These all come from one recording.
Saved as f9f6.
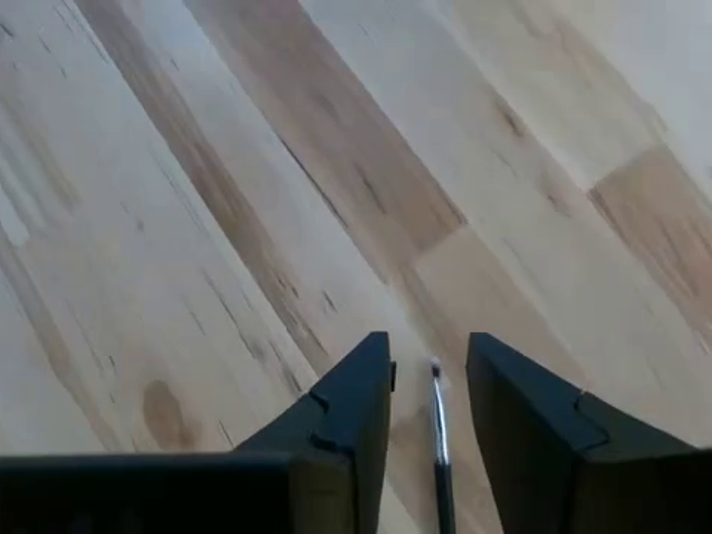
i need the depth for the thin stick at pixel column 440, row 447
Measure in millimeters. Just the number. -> 188
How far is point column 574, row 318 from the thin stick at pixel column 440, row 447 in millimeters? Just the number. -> 73
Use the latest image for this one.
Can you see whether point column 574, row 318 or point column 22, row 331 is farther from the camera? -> point column 22, row 331
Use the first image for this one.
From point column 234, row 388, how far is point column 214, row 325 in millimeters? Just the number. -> 28
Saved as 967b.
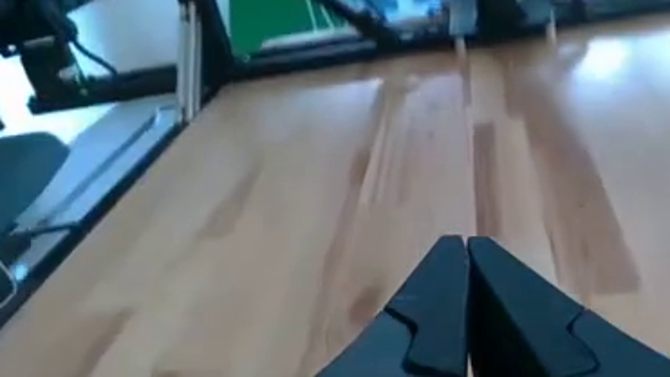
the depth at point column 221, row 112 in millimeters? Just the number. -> 692
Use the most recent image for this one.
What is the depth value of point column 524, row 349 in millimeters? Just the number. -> 68
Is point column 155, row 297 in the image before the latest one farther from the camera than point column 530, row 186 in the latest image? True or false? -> False
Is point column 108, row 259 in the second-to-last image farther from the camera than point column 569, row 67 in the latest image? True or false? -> False
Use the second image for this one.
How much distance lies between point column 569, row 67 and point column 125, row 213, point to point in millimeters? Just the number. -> 433
